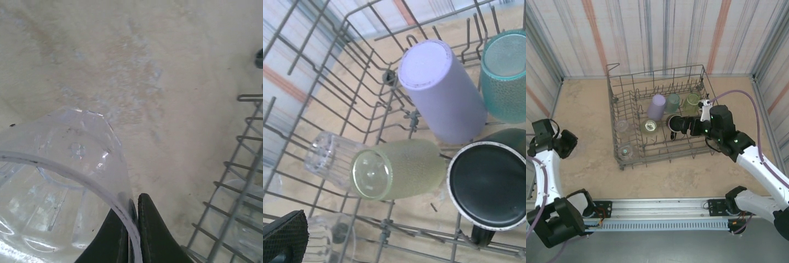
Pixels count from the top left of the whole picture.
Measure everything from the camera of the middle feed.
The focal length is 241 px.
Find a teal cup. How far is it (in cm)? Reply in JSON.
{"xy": [513, 76], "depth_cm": 22.7}
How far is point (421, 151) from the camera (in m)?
0.295
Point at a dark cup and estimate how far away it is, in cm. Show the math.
Position in the image: (494, 182)
Edges: (481, 139), (524, 222)
Size in the image = sqrt((524 - 481)**2 + (222 - 139)**2) = 93 px
Physical size ~ 7.6 cm
Distance from the camera = focal length * physical size / size in the image = 241 * 7.6 / 93 = 19.7 cm
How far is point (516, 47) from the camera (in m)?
0.235
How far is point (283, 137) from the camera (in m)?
0.332
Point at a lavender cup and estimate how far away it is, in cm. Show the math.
Position in the image: (439, 91)
Edges: (417, 108), (468, 76)
Size in the image = sqrt((468 - 417)**2 + (108 - 76)**2) = 60 px
Physical size ~ 6.6 cm
Distance from the camera = focal length * physical size / size in the image = 241 * 6.6 / 60 = 26.5 cm
